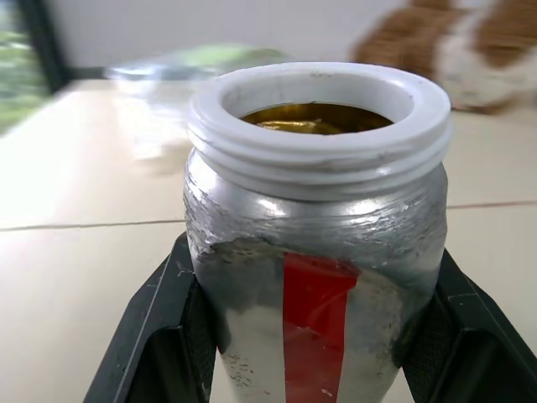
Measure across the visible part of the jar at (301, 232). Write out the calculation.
Actual size ≈ 4.7 cm
Endpoints: (187, 232), (445, 232)
Apparent size = 445 - 187 = 258 px
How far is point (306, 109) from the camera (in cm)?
7.0
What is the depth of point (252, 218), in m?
0.05
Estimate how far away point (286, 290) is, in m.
0.06
